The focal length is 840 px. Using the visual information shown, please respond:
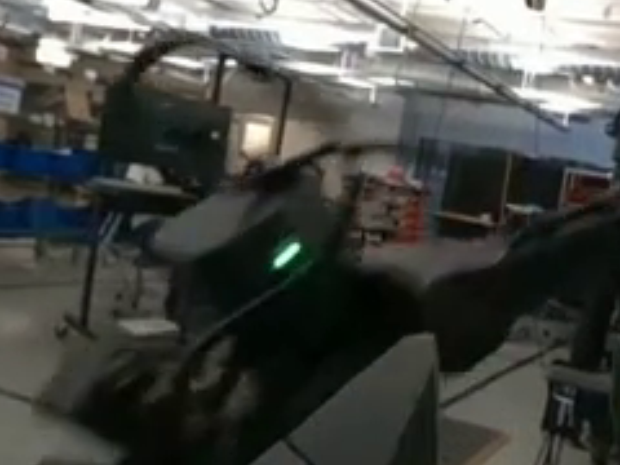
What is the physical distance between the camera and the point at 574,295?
0.45m

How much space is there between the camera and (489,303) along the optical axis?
1.340 feet

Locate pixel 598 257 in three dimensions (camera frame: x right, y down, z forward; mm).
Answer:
(164, 14, 457)

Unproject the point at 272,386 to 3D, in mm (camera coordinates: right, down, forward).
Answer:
(-14, 64, 359)

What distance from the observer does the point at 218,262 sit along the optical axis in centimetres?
35.0

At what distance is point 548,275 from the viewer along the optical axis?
1.436 ft

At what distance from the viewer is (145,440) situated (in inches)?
13.05

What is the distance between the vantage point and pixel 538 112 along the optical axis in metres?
5.60

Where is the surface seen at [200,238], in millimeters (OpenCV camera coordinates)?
(-45, 3, 367)

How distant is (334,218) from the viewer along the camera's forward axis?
36.5cm

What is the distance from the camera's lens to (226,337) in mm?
348

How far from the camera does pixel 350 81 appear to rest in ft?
20.02
